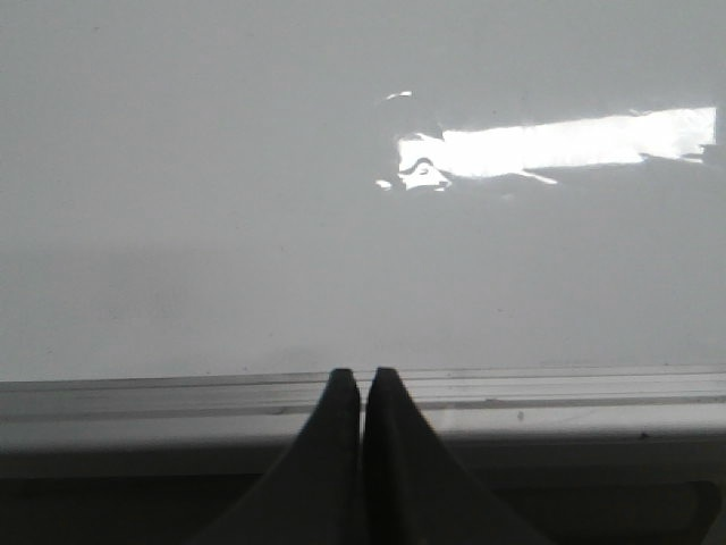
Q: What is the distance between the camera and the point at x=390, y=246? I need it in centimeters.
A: approximately 18.2 cm
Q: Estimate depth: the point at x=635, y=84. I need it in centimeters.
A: approximately 19.7 cm
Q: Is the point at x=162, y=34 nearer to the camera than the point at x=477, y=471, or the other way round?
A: the point at x=477, y=471
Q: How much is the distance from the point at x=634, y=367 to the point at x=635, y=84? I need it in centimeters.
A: approximately 9.8 cm
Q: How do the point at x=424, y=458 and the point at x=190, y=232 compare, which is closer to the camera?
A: the point at x=424, y=458
